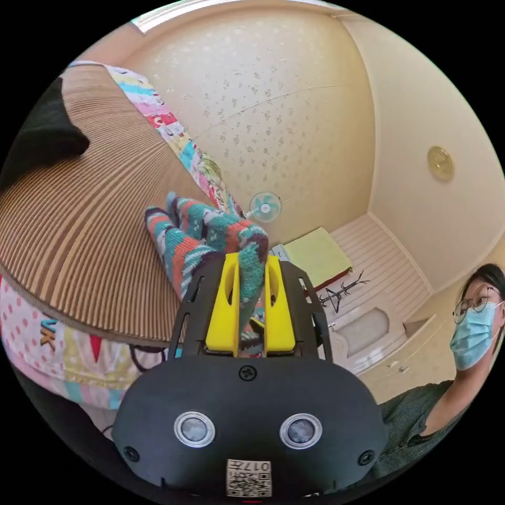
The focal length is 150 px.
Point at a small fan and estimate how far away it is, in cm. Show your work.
Pixel: (265, 205)
Edges: (250, 203), (280, 210)
Size in the image = √((280 − 250)² + (210 − 203)²) = 31 px
Actual size ≈ 43.1 cm
Distance = focal length × actual size ÷ size in the image = 150 × 43.1 ÷ 31 = 208.5 cm
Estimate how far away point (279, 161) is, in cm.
181.0
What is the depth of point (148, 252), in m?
0.317
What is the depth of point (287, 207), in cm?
247.9
